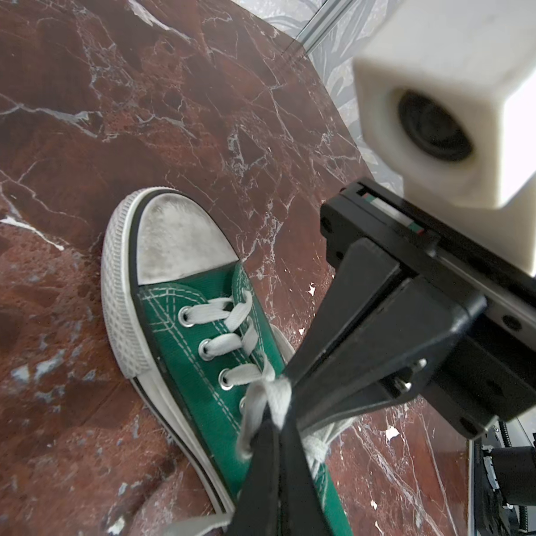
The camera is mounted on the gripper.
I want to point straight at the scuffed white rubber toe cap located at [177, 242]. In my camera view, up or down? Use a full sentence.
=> From the wrist cam's viewpoint, getting the tool on the scuffed white rubber toe cap located at [177, 242] means going up.
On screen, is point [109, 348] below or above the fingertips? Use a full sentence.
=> Point [109, 348] appears above the fingertips in the photo.
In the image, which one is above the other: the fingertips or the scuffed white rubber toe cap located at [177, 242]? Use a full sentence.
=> The scuffed white rubber toe cap located at [177, 242] appears above the fingertips in the image.
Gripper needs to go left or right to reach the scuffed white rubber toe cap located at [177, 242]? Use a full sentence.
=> For alignment with the scuffed white rubber toe cap located at [177, 242], the direction of travel is left.
